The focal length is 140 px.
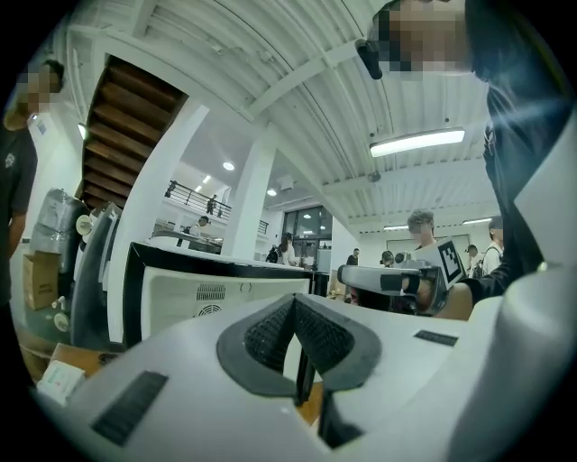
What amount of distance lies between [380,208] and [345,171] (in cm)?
189.0

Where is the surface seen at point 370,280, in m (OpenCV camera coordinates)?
(0.098, 0.063, 0.147)

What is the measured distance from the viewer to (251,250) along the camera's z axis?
1192mm

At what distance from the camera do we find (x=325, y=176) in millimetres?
2532

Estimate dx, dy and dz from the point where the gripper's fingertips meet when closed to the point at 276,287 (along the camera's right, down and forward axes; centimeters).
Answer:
(-5.6, 14.4, 32.2)

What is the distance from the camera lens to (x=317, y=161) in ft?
7.143

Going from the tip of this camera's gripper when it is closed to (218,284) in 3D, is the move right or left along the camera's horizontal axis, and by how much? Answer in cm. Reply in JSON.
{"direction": "left", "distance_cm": 22.8}

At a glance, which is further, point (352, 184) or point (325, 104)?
point (352, 184)

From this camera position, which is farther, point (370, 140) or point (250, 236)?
point (370, 140)

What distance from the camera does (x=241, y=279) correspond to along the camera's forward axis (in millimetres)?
218

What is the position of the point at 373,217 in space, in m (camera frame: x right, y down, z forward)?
(2.518, -0.346, 3.747)

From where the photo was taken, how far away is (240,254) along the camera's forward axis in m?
1.103

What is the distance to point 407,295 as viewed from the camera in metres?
0.130

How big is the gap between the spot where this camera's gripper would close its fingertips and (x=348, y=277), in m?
0.086

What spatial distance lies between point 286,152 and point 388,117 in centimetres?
141.0

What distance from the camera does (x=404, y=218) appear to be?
3353 millimetres

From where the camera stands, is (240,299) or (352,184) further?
(352,184)

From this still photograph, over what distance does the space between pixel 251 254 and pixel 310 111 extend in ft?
5.744

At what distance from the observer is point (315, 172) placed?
2.448 meters

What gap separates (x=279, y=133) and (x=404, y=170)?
2113mm

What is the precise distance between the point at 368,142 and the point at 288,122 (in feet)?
3.688

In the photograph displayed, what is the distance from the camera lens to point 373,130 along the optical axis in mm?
1378

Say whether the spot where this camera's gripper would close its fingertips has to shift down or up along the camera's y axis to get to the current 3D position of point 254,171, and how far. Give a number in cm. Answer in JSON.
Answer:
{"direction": "up", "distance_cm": 62.8}

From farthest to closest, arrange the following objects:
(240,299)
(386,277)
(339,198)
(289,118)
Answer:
(339,198)
(289,118)
(240,299)
(386,277)

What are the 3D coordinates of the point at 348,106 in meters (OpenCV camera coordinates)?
(0.664, -1.398, 1.182)

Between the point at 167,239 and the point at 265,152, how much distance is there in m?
1.377

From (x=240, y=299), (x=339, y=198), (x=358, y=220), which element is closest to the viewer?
(x=240, y=299)
